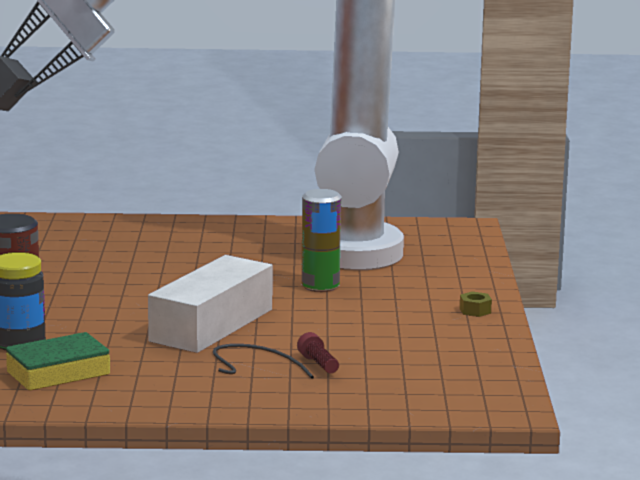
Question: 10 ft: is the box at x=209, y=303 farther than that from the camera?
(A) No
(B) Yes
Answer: A

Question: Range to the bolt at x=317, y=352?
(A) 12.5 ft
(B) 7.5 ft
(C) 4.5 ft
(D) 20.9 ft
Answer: B

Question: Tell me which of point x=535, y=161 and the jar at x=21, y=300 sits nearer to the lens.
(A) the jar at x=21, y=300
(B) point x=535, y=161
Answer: A

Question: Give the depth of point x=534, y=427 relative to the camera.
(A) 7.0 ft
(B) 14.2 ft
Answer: A

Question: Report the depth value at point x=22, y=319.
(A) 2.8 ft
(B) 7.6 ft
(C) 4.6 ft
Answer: B

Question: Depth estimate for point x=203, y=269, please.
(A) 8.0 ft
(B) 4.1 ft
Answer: A

